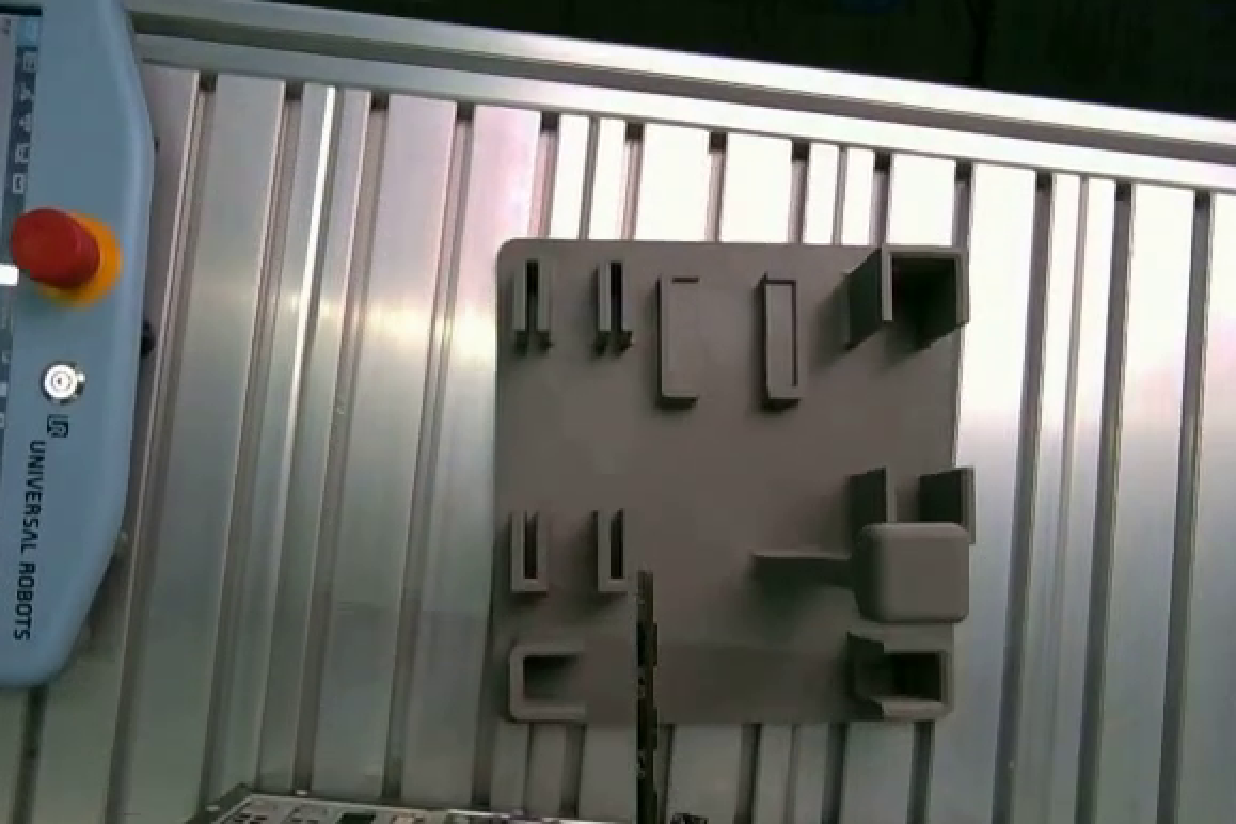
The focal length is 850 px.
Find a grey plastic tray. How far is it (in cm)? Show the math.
Position in the image: (729, 413)
Endpoints: (496, 481), (972, 488)
Size in pixels = sqrt((972 - 496)**2 + (488 - 481)**2) = 476 px
Real size ~ 20.1 cm
Depth = focal length * real size / size in pixels = 850 * 20.1 / 476 = 35.9 cm
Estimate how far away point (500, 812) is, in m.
0.370
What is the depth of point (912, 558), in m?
0.242
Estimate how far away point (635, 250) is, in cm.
38.2
